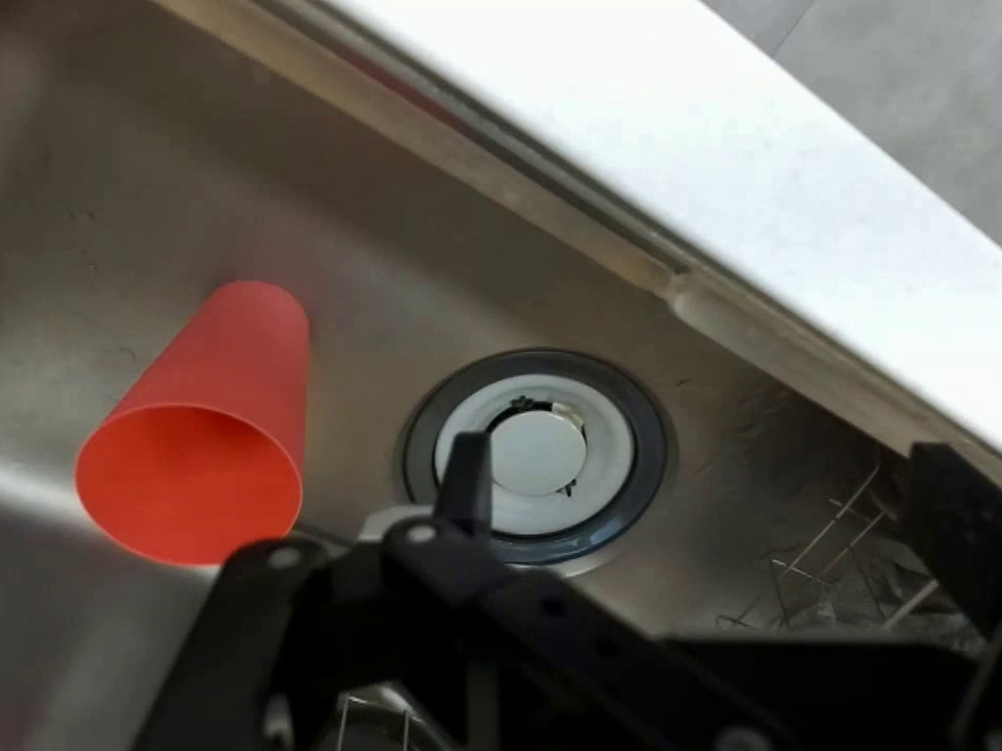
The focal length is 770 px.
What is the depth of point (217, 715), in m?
0.080
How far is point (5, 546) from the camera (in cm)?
45.7
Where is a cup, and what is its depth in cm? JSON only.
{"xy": [253, 355], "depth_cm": 36.3}
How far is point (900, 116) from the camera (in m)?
1.132
